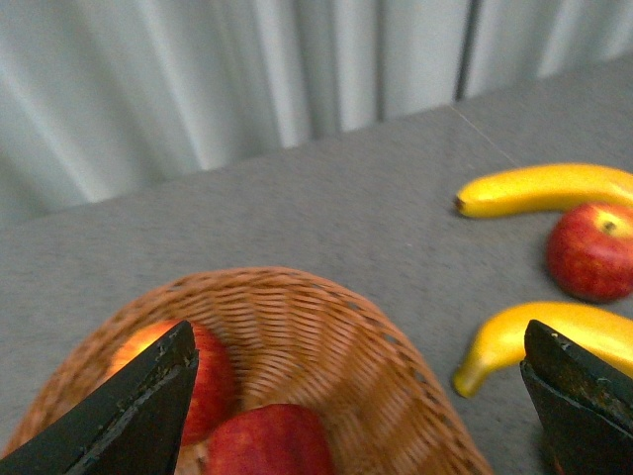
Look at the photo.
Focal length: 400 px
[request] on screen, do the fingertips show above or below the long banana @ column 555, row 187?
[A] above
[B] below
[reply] B
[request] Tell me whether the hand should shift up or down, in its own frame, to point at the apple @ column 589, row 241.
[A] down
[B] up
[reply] A
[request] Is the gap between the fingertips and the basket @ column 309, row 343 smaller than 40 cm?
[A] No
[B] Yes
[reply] B
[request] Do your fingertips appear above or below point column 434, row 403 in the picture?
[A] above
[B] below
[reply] A
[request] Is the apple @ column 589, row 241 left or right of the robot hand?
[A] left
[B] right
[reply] B
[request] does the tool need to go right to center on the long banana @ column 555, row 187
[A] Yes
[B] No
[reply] A
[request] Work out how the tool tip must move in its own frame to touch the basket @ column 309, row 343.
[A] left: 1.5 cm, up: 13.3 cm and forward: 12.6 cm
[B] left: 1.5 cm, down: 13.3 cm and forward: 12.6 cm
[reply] B
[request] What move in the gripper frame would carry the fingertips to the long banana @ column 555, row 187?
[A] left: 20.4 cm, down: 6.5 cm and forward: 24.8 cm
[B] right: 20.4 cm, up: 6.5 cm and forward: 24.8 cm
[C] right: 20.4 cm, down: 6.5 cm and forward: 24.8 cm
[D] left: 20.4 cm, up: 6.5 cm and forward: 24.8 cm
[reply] C
